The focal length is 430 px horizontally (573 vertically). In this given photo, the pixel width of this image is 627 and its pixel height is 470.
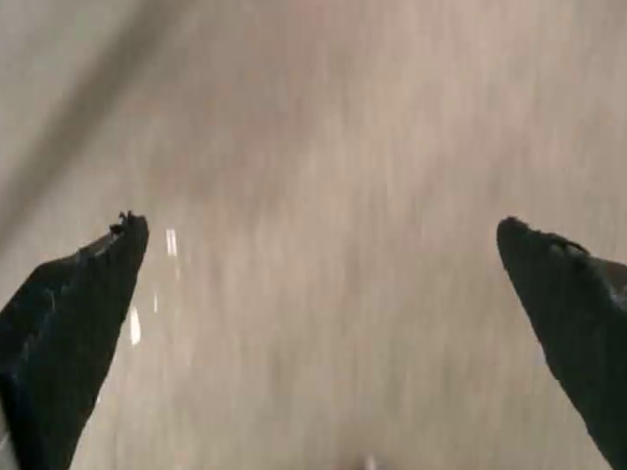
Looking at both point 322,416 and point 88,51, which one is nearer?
point 322,416

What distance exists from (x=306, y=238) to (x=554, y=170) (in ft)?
0.617

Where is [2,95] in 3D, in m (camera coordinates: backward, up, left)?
(-0.511, 0.131, 0.389)

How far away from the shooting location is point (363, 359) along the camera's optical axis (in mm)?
310

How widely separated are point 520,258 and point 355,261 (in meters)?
0.219

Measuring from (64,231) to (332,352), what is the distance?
288mm

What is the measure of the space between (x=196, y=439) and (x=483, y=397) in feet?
0.669

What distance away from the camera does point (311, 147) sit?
14.84 inches

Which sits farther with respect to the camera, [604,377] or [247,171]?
[247,171]

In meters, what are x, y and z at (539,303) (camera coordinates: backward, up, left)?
(-0.109, -0.013, -0.056)

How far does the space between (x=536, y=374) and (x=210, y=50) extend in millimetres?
367

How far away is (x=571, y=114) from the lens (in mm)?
332

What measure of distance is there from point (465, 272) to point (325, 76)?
183 millimetres

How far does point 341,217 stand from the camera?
1.144 feet

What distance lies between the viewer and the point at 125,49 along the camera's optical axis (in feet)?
1.572

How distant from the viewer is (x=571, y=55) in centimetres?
34.8

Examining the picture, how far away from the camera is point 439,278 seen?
12.42 inches

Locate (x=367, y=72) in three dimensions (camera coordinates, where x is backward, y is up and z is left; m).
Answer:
(-0.388, 0.110, -0.048)

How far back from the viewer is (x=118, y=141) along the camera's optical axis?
0.436 m

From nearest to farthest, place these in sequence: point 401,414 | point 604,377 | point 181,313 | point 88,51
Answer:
point 604,377 < point 401,414 < point 181,313 < point 88,51

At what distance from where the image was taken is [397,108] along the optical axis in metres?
0.369

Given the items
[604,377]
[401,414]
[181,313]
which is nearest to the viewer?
[604,377]

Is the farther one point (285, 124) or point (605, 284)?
point (285, 124)
